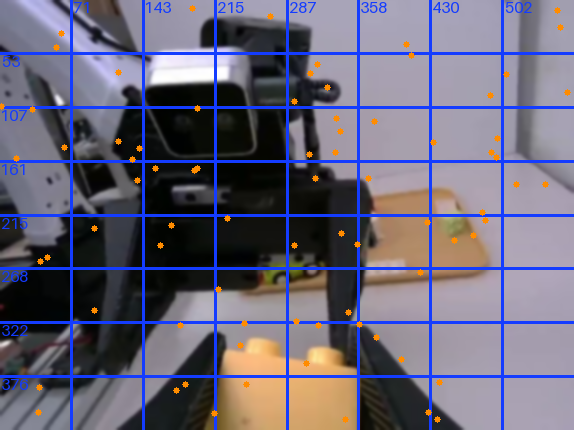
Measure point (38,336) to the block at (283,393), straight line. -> about 73 cm
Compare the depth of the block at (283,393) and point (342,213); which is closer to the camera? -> the block at (283,393)
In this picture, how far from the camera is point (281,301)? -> about 52 cm
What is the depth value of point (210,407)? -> about 8 cm
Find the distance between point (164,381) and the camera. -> about 43 cm
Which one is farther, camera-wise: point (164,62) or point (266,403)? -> point (164,62)
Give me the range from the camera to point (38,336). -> about 63 cm
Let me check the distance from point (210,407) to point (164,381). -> about 41 cm
